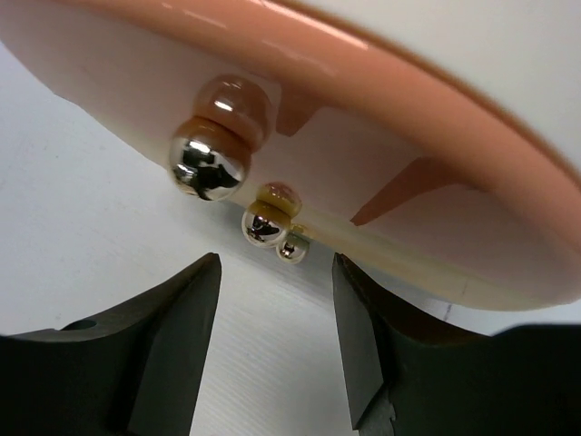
From where the picture was taken, point (93, 248) is about 33.7 cm away.
Measured from the camera, point (412, 411) is 6.3 cm away.
The z-distance from the camera to point (271, 281) is 29.8 cm.
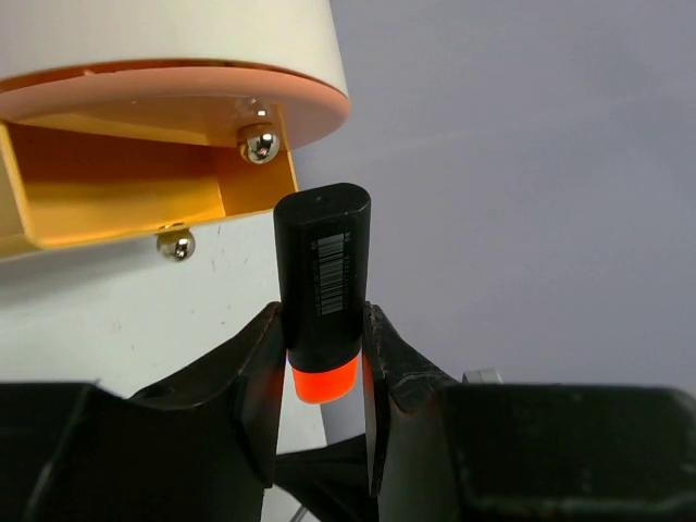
From where the picture was taken, point (236, 129) is about 22.4 cm away.
Measured from the camera, point (73, 399) is 3.4 cm away.
The z-distance from the camera to point (676, 372) is 54.4 cm.
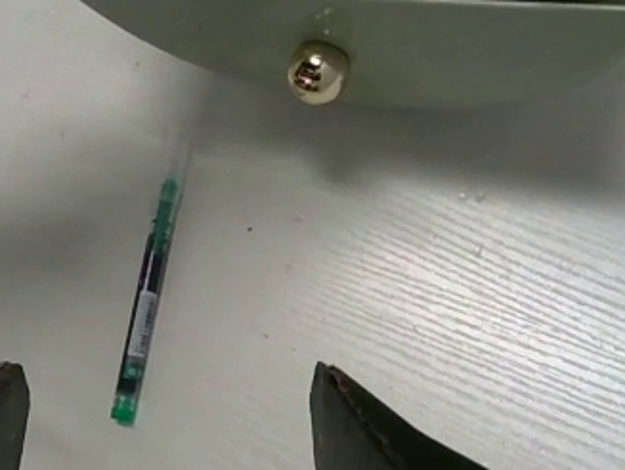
From where the picture was taken, point (467, 411) is about 28.3 cm away.
Measured from the camera, point (436, 163) is 32.1 cm away.
The z-distance from the camera to point (283, 459) is 29.5 cm.
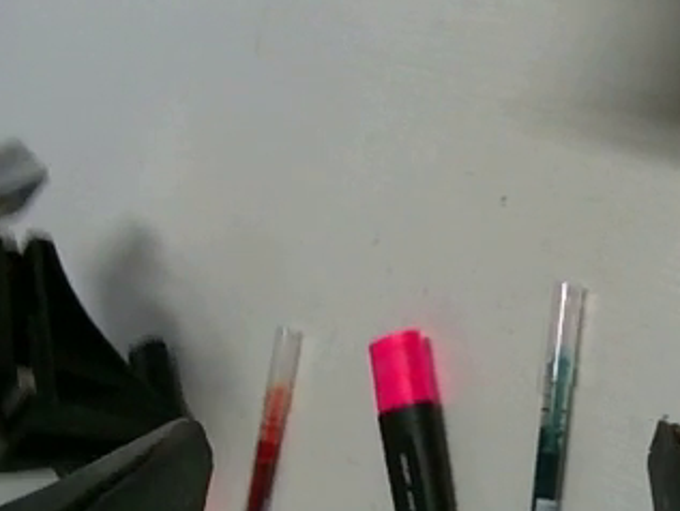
From where the picture was taken, point (670, 482) is about 13.1 cm away.
Measured from the camera, point (376, 200) is 40.8 cm away.
The z-distance from the camera to point (427, 7) is 41.7 cm.
